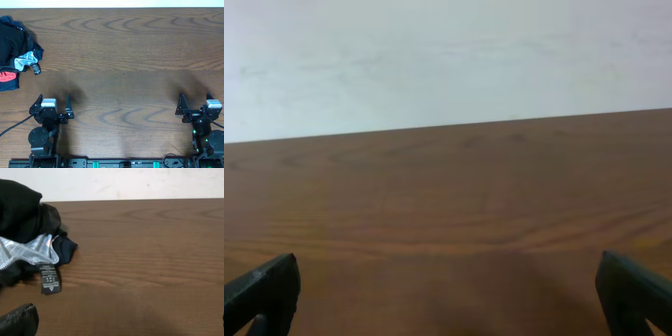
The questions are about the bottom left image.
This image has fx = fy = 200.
[request] From the image, estimate how long the label @ (49, 279) really is. A rough figure will do.
[reply] approximately 0.05 metres
[request] Find the true width of the label @ (49, 279). A rough figure will do.
[reply] approximately 0.03 metres
